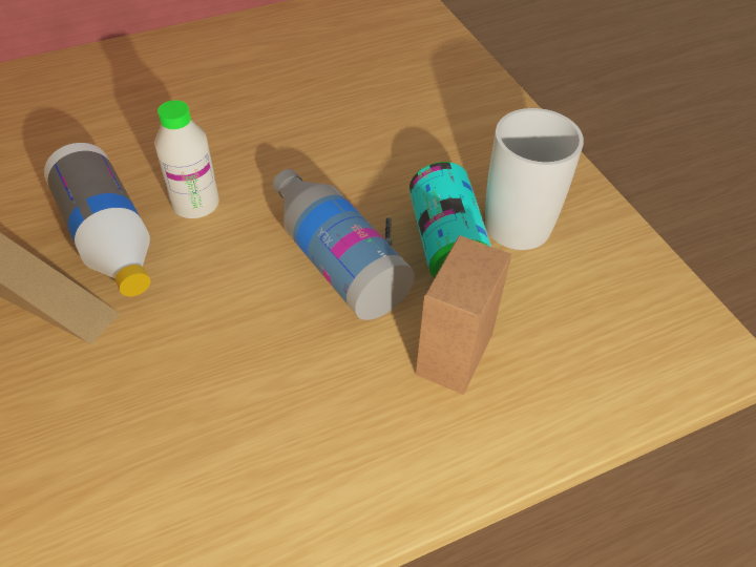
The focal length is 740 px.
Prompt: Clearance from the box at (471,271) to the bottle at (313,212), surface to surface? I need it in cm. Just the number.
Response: 4

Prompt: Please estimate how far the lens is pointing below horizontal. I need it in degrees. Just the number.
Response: 51

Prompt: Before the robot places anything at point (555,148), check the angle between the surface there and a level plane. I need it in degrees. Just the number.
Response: 89

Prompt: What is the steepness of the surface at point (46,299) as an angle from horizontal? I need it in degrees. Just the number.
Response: 18

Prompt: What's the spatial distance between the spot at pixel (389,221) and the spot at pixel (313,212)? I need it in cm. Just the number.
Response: 11

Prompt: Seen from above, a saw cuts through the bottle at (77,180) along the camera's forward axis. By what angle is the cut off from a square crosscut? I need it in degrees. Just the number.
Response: 59

